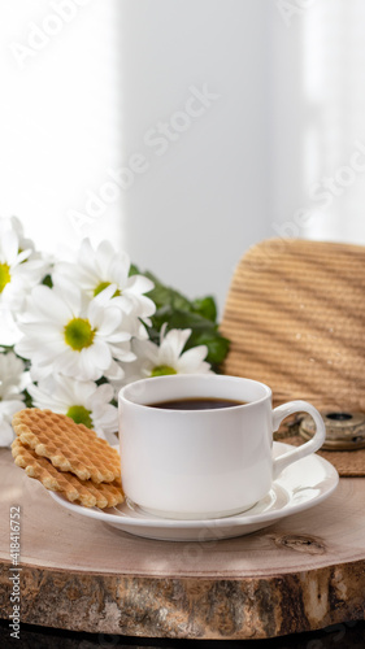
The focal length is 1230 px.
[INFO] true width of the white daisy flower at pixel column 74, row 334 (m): 0.069
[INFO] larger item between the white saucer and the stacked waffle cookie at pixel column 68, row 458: white saucer
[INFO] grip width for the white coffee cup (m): 0.070
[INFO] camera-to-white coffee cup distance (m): 0.608
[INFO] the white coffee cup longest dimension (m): 0.101
